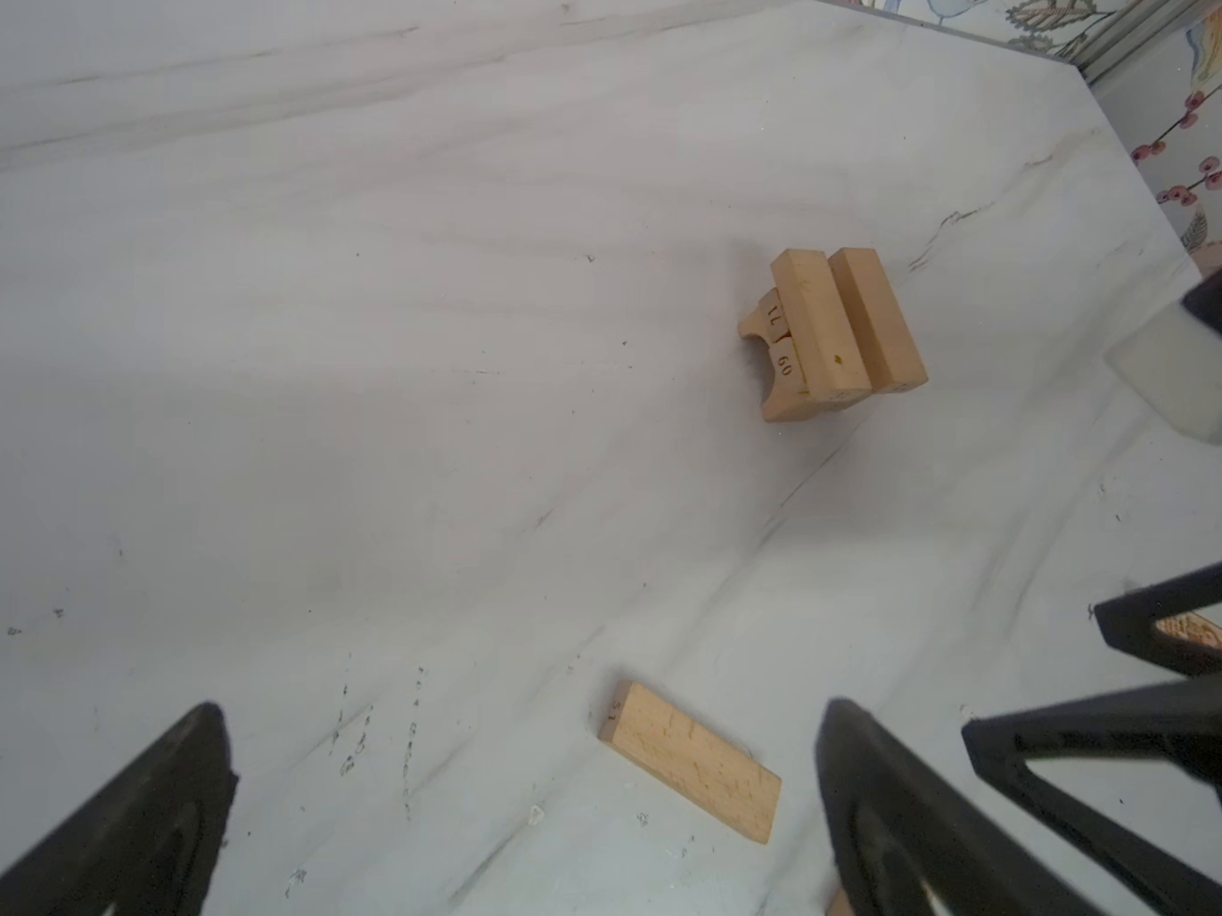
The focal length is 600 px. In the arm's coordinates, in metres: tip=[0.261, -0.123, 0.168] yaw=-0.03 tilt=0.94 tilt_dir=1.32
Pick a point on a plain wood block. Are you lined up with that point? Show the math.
Plain wood block: pixel (805, 282)
Going straight down, the gripper lands at: (404, 717)
Error right in the image ≈ 0.182 m
Error up in the image ≈ 0.183 m
Image right, in the arm's axes = (cos(yaw), sin(yaw)) = (cos(-0.03), sin(-0.03)) = (1.000, -0.030)
Image up, in the arm's axes = (-sin(yaw), cos(yaw)) = (0.030, 1.000)
Move = error right × image right + error up × image up = 0.182 × (1.000, -0.030) + 0.183 × (0.030, 1.000) = (0.187, 0.178) m
New position = tip + move = (0.261, -0.123) + (0.187, 0.178) = (0.448, 0.055) m
Length of the move = √(0.187² + 0.178²) = 0.258 m
Lined up (within 0.02 m)? 0.258 ≥ 0.02, so no
